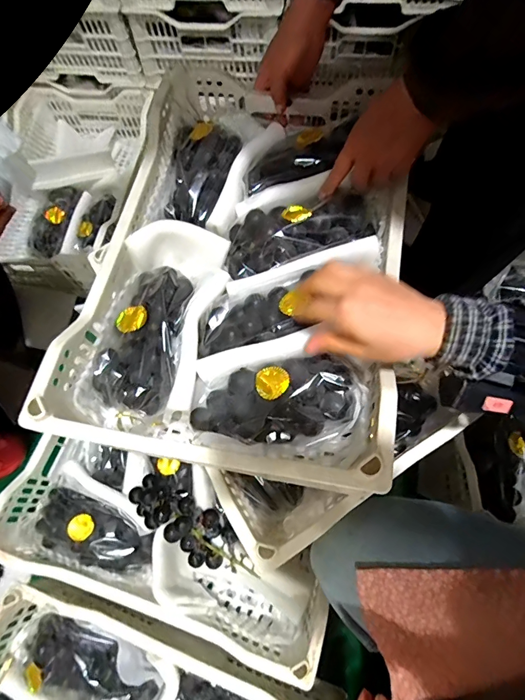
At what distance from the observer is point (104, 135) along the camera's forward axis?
1.007 metres

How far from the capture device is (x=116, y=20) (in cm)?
78.4

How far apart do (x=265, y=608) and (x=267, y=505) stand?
0.827 ft

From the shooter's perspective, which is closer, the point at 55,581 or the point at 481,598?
the point at 481,598

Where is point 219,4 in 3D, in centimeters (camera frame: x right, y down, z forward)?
(-8.6, -68.2, 74.8)

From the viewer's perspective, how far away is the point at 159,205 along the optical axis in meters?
0.519

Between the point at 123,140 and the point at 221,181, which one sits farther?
the point at 123,140

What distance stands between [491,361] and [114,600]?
585mm

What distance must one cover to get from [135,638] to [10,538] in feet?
0.812

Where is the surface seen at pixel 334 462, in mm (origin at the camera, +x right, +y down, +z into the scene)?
(84, 131, 441)

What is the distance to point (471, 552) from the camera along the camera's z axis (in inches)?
15.90

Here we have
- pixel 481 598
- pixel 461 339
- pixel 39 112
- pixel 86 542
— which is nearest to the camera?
pixel 461 339

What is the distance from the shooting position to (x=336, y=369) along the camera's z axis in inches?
15.78

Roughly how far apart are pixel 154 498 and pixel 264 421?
313 millimetres

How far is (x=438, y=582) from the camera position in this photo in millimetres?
401

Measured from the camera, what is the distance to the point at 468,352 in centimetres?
30.2

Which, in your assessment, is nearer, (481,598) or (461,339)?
(461,339)

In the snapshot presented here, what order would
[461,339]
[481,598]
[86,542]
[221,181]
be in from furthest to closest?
1. [86,542]
2. [221,181]
3. [481,598]
4. [461,339]

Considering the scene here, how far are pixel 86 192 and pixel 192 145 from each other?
483 mm

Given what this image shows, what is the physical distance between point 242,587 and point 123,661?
0.640ft

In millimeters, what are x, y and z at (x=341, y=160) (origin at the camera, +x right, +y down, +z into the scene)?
(94, -225, 450)

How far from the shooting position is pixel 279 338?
428 millimetres

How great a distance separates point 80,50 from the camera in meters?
0.857
